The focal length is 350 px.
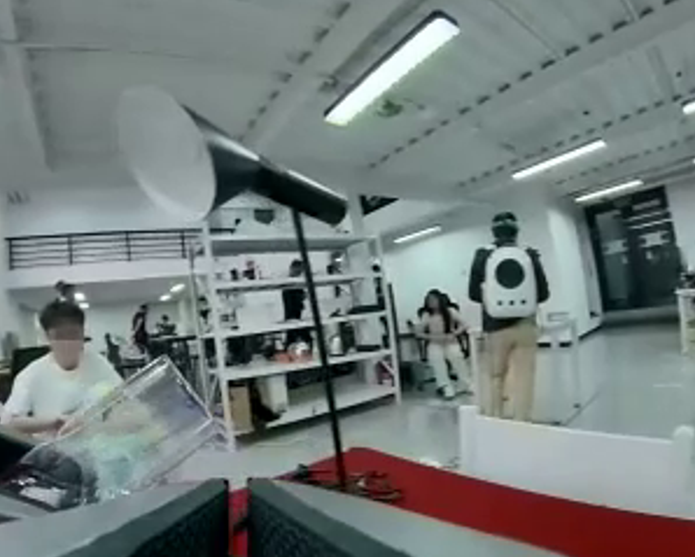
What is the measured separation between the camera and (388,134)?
3860 mm

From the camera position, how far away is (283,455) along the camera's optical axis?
8.158ft

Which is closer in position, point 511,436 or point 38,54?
point 511,436

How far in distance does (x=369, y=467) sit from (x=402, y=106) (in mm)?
2751

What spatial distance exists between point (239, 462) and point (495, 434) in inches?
92.68

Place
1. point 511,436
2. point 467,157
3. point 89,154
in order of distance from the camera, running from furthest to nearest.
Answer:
point 467,157
point 89,154
point 511,436

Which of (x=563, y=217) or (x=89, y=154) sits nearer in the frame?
(x=89, y=154)

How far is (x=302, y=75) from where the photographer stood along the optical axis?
247.2cm

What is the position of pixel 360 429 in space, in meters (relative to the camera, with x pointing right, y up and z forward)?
(0.159, -1.344, 3.039)

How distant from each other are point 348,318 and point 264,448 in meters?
1.49

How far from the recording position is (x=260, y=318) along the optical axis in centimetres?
326.4

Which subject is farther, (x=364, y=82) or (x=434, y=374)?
(x=434, y=374)

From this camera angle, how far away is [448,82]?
10.011ft

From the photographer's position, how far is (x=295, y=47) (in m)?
2.25

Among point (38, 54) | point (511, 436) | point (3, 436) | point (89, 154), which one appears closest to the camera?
point (3, 436)

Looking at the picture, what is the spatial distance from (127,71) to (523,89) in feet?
11.18

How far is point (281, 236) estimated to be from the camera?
3.24 meters

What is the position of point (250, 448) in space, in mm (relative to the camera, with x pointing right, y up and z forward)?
(-752, -1431, 2655)

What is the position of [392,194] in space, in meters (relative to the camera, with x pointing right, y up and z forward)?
(0.641, 1.145, 4.939)

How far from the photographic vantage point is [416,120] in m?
3.65

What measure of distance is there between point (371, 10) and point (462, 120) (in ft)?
6.73

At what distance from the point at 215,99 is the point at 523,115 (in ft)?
10.72

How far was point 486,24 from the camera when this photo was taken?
233.2 centimetres
